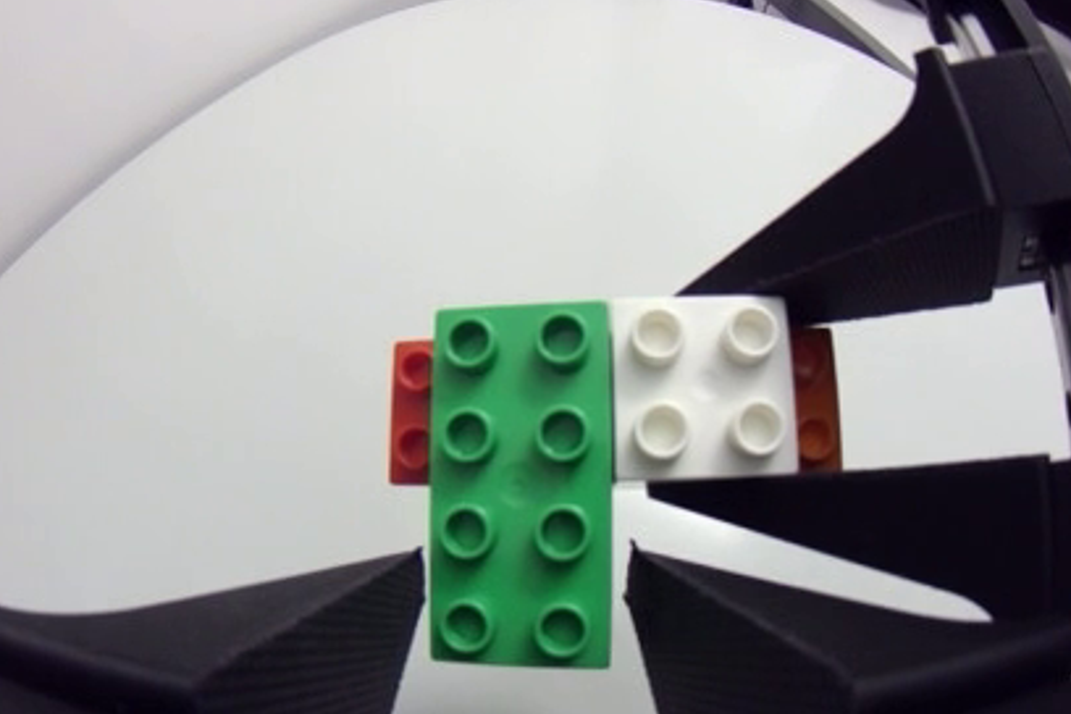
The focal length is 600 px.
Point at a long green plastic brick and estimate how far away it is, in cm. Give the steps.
Pixel: (523, 360)
Edge pixels: (519, 308), (519, 665)
Span in pixels = 665 - 308 = 357 px
Physical span ≈ 5.9 cm
Distance from the camera = focal length * physical span / span in pixels = 600 * 5.9 / 357 = 9.9 cm
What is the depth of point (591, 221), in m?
0.386
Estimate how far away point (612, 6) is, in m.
0.598
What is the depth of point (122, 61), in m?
0.398
